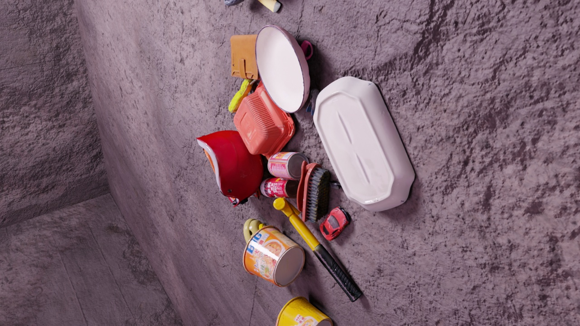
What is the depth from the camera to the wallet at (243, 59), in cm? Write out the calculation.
Opposite edges: (243, 34), (245, 78)
True span parallel to the image plane ~ 11.0 cm
Span in pixels = sqrt((245 - 243)**2 + (78 - 34)**2) = 44 px
Focal length ~ 420 px
Distance = focal length * true span / span in pixels = 420 * 11.0 / 44 = 105.0 cm
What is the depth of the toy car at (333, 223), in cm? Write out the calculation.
Opposite edges: (347, 211), (324, 237)
True span parallel to the image plane ~ 7.9 cm
Span in pixels = sqrt((347 - 324)**2 + (237 - 211)**2) = 35 px
Distance = focal length * true span / span in pixels = 420 * 7.9 / 35 = 94.8 cm
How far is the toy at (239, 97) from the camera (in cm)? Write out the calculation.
Opposite edges: (250, 79), (230, 112)
True span parallel to the image plane ~ 10.1 cm
Span in pixels = sqrt((250 - 230)**2 + (112 - 79)**2) = 39 px
Distance = focal length * true span / span in pixels = 420 * 10.1 / 39 = 108.8 cm
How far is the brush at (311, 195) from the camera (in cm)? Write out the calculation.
Opposite edges: (317, 163), (311, 222)
True span parallel to the image plane ~ 13.8 cm
Span in pixels = sqrt((317 - 311)**2 + (222 - 163)**2) = 59 px
Distance = focal length * true span / span in pixels = 420 * 13.8 / 59 = 98.2 cm
